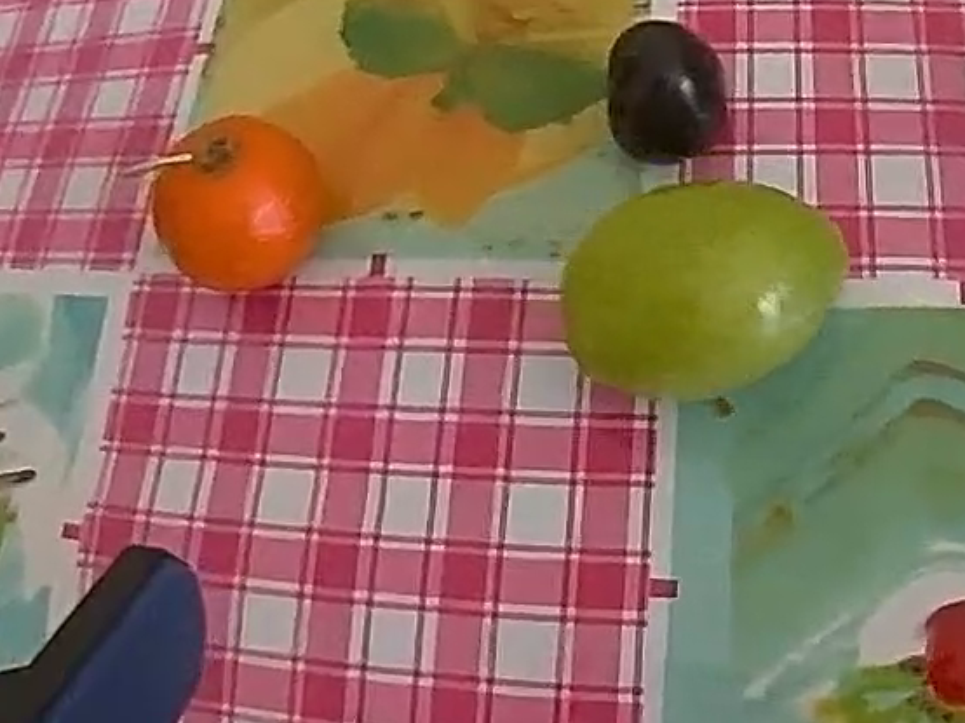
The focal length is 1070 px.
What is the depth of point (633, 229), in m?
0.19
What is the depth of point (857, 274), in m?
0.22
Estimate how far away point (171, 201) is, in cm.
20.7
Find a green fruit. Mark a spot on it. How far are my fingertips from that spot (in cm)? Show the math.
Where the fingertips would meet: pixel (637, 521), depth ~ 13.1 cm
Green fruit: pixel (692, 293), depth ~ 18.6 cm
Forward = object depth - fingertip depth = 18.6 - 13.1 = 5.5 cm
Right of the fingertips ~ 0.9 cm
Down from the fingertips ~ -2.6 cm
Straight-line distance = sqrt(forward**2 + right**2 + down**2) = sqrt(5.5**2 + 0.9**2 + (-2.6)**2) = 6.1 cm
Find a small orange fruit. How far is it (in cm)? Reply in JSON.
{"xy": [237, 199], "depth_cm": 20.7}
